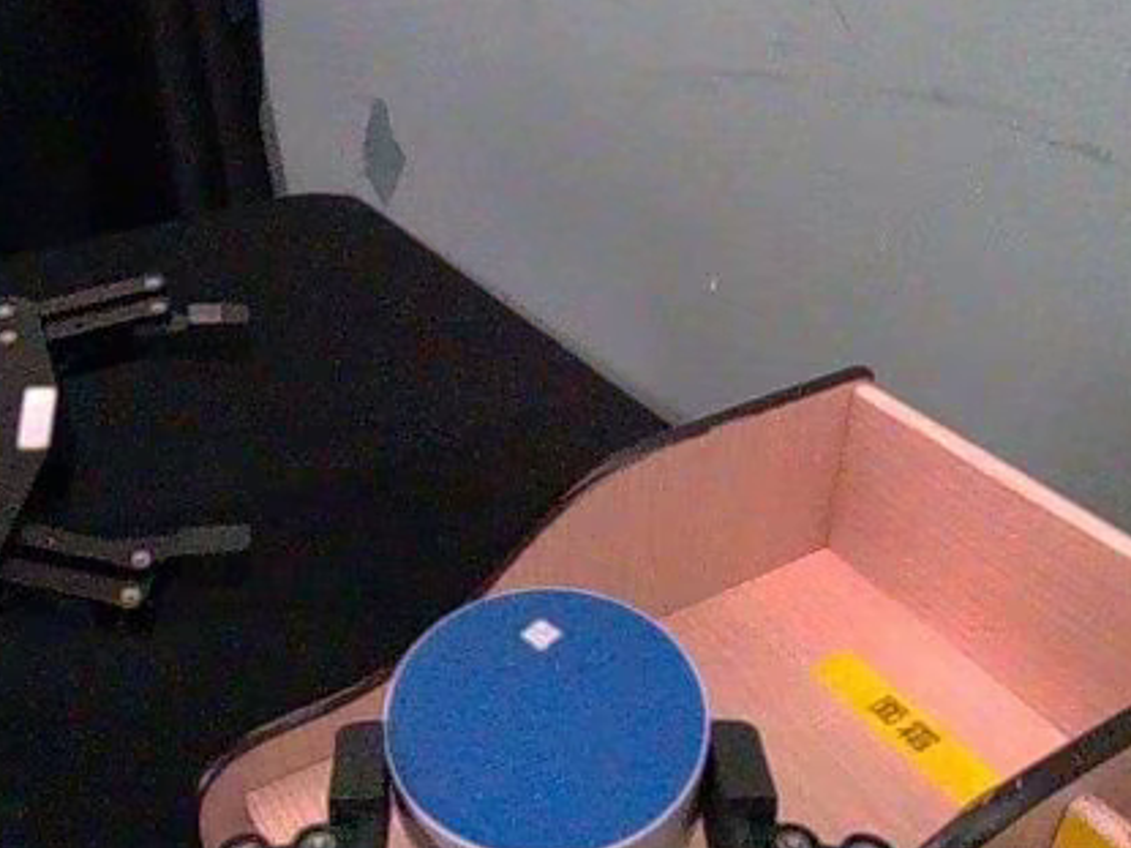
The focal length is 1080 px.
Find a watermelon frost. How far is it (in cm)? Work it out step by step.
Location: (546, 748)
Edge pixels: (386, 705), (698, 784)
Size in the image = sqrt((698 - 386)^2 + (784 - 705)^2) = 322 px
Real size: about 4.5 cm
Distance = focal length * real size / size in the image = 1080 * 4.5 / 322 = 15.1 cm
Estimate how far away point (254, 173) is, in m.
0.914
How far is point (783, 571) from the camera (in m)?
0.297
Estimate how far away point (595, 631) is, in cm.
16.1
